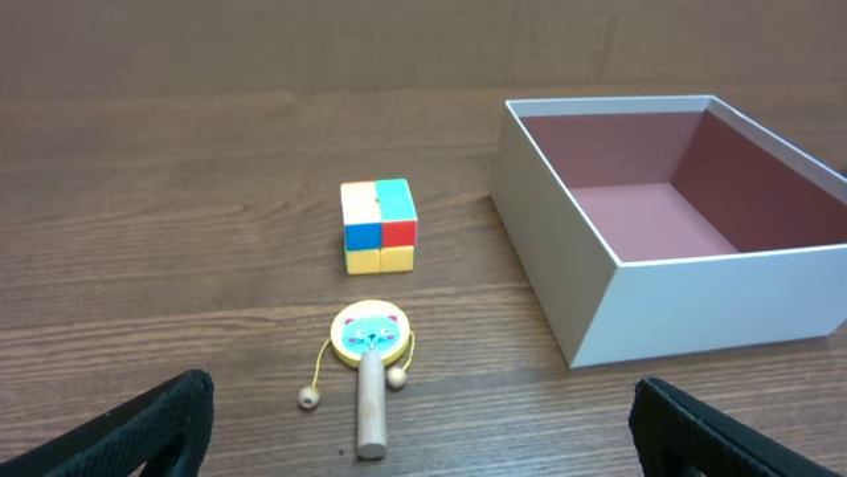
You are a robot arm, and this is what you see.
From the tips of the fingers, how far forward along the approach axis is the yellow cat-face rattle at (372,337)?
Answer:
5.6 inches.
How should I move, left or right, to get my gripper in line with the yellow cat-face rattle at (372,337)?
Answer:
Left.
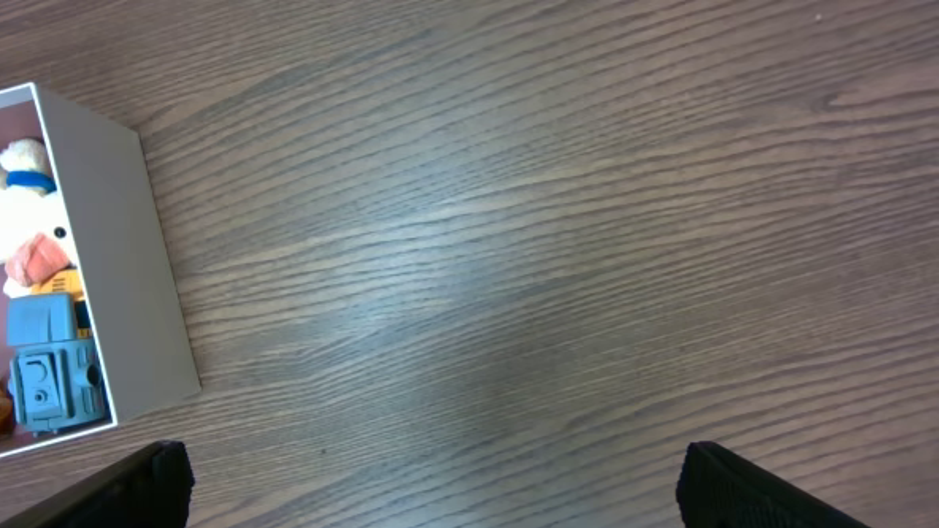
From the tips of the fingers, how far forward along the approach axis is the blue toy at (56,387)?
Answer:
6.6 inches.
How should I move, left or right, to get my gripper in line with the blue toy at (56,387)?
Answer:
Left.
